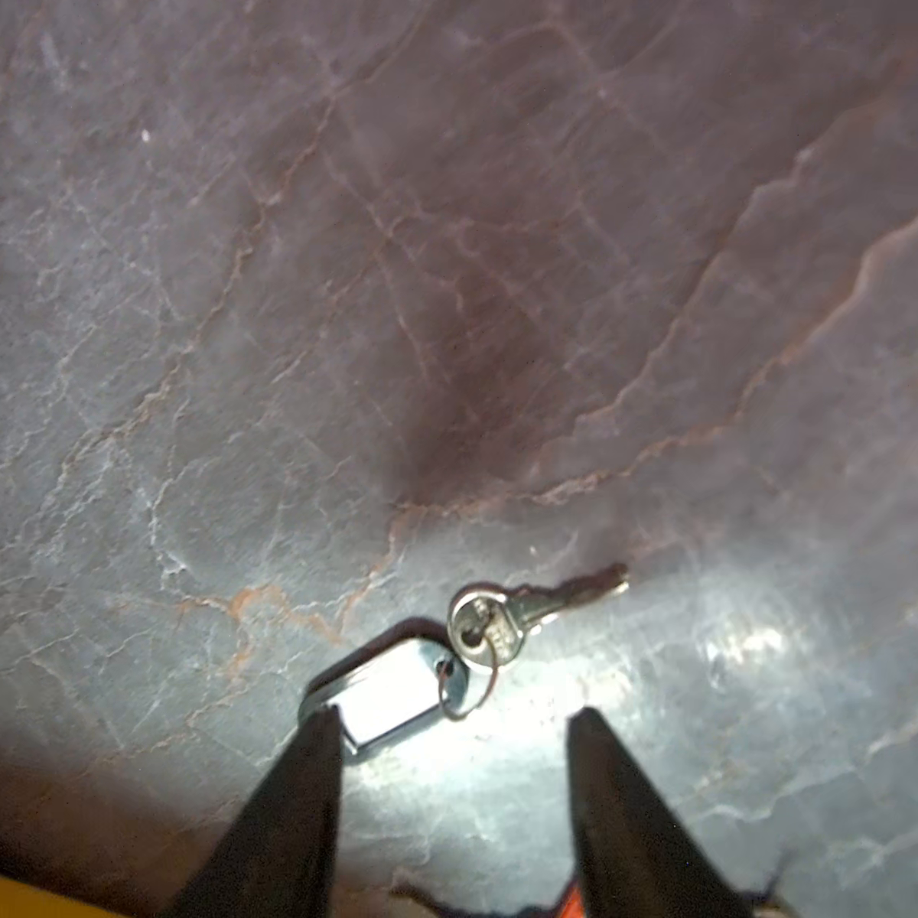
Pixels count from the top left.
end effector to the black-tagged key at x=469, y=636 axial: 0.027 m.
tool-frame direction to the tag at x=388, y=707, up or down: Down.
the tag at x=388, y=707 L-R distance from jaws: Left 0.015 m.
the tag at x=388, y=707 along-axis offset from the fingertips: 0.024 m.
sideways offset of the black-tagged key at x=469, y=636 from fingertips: Right 0.004 m.
